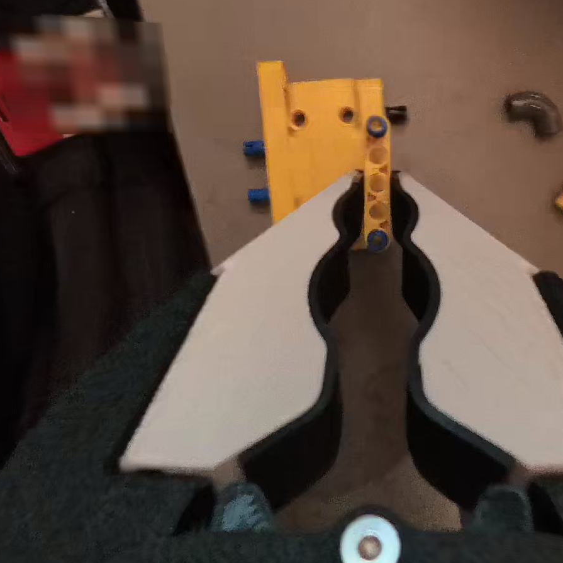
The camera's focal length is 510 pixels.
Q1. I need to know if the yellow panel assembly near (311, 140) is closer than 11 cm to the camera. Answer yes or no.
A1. No.

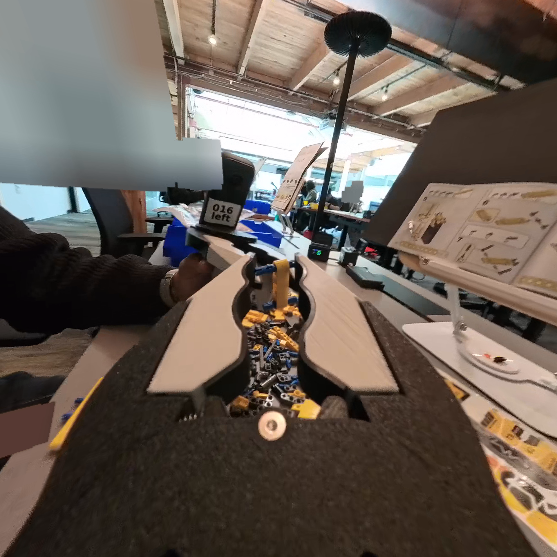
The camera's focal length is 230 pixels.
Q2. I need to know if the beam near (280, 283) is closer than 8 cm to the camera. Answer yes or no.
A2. No.

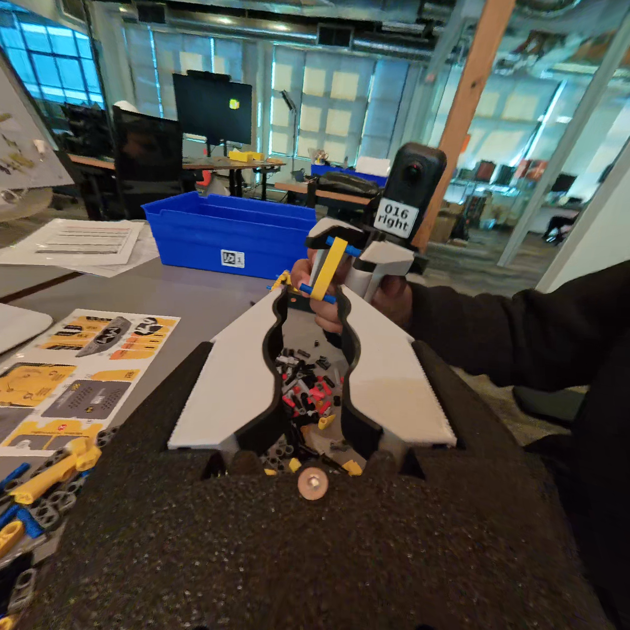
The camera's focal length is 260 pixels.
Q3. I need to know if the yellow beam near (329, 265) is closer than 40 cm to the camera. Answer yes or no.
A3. Yes.

